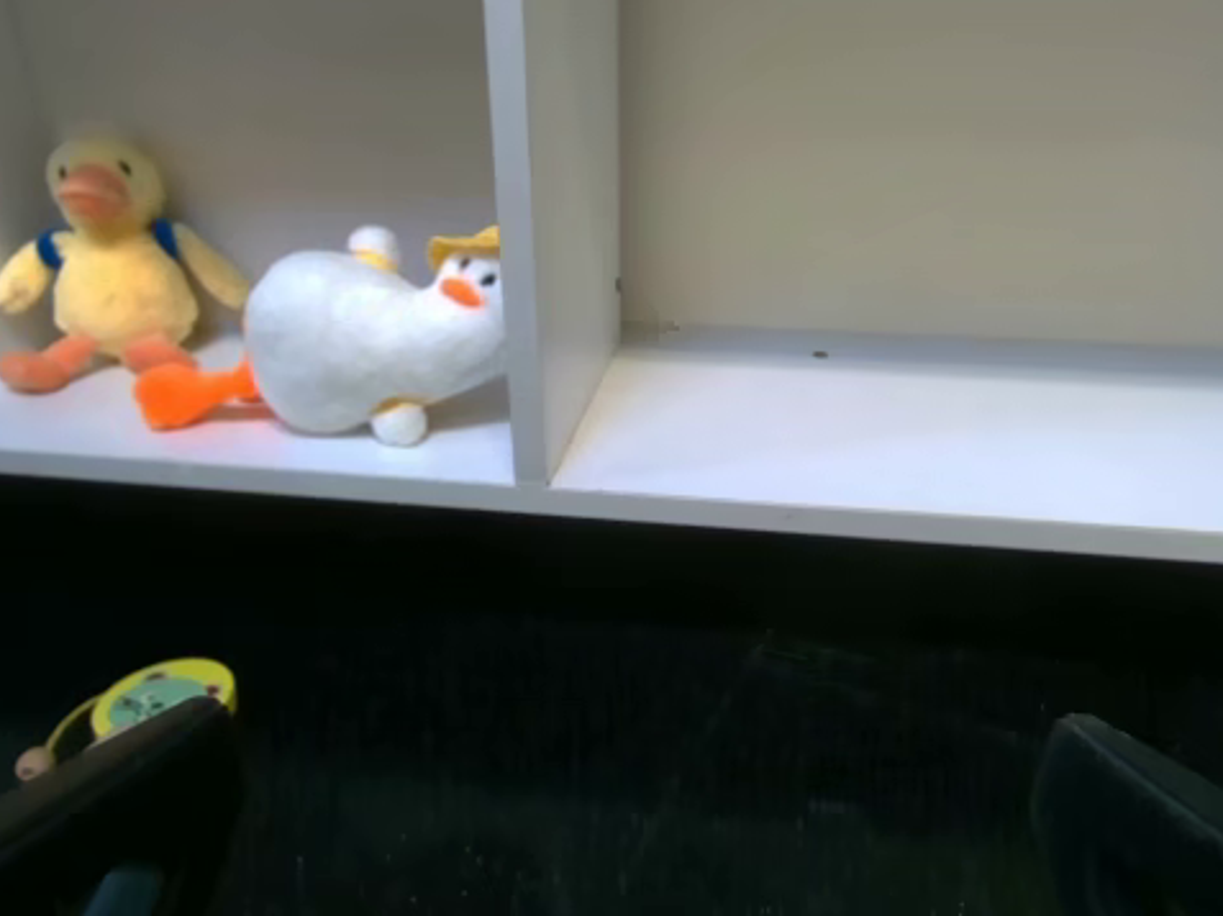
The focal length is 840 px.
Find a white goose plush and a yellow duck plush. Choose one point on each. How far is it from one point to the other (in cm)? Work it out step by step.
White goose plush: pixel (367, 347), depth ≈ 33.5 cm
Yellow duck plush: pixel (116, 260), depth ≈ 41.7 cm
Difference across the image ≈ 16.2 cm
Depth difference = 41.7 - 33.5 = 8.2 cm
Total distance = sqrt(difference across the image^2 + depth difference^2) = sqrt(16.2^2 + 8.2^2) = 18.2 cm
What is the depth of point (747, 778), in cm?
30.9
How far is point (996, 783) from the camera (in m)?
0.306
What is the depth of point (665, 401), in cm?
40.1
